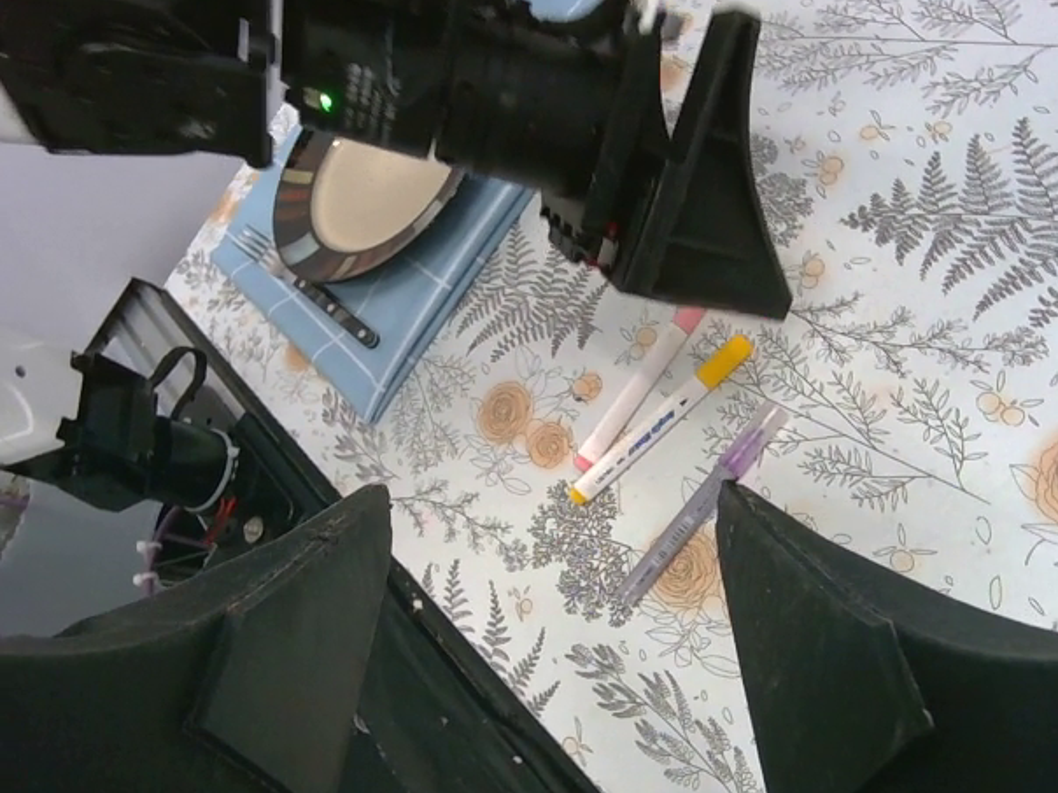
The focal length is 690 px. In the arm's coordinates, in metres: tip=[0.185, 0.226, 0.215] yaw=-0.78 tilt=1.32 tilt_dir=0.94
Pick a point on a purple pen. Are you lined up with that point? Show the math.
Purple pen: at (741, 456)
Where the gripper would land, going straight down: (781, 607)
Offset right in the picture ≈ -0.007 m
Offset up in the picture ≈ 0.070 m
Picture right, in the arm's axes = (cos(yaw), sin(yaw)) = (cos(-0.78), sin(-0.78)) = (0.711, -0.703)
Picture up, in the arm's axes = (-sin(yaw), cos(yaw)) = (0.703, 0.711)
Move = offset right × picture right + offset up × picture up = -0.007 × (0.711, -0.703) + 0.070 × (0.703, 0.711) = (0.044, 0.055) m
Target = tip + move = (0.185, 0.226) + (0.044, 0.055) = (0.229, 0.281) m
Distance to move = √(0.044² + 0.055²) = 0.070 m
Lined up (within 0.02 m)? 0.070 ≥ 0.02, so no
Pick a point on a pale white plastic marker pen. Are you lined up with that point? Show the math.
Pale white plastic marker pen: at (733, 352)
Where the gripper would land, going straight down: (781, 607)
Offset right in the picture ≈ -0.007 m
Offset up in the picture ≈ 0.125 m
Picture right, in the arm's axes = (cos(yaw), sin(yaw)) = (cos(-0.78), sin(-0.78)) = (0.711, -0.703)
Picture up, in the arm's axes = (-sin(yaw), cos(yaw)) = (0.703, 0.711)
Move = offset right × picture right + offset up × picture up = -0.007 × (0.711, -0.703) + 0.125 × (0.703, 0.711) = (0.083, 0.094) m
Target = tip + move = (0.185, 0.226) + (0.083, 0.094) = (0.268, 0.320) m
Distance to move = √(0.083² + 0.094²) = 0.125 m
Lined up (within 0.02 m)? 0.125 ≥ 0.02, so no
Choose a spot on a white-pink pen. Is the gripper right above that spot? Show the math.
White-pink pen: at (678, 326)
Where the gripper would land, going straight down: (781, 607)
Offset right in the picture ≈ -0.032 m
Offset up in the picture ≈ 0.145 m
Picture right, in the arm's axes = (cos(yaw), sin(yaw)) = (cos(-0.78), sin(-0.78)) = (0.711, -0.703)
Picture up, in the arm's axes = (-sin(yaw), cos(yaw)) = (0.703, 0.711)
Move = offset right × picture right + offset up × picture up = -0.032 × (0.711, -0.703) + 0.145 × (0.703, 0.711) = (0.079, 0.126) m
Target = tip + move = (0.185, 0.226) + (0.079, 0.126) = (0.264, 0.352) m
Distance to move = √(0.079² + 0.126²) = 0.149 m
Lined up (within 0.02 m)? 0.149 ≥ 0.02, so no
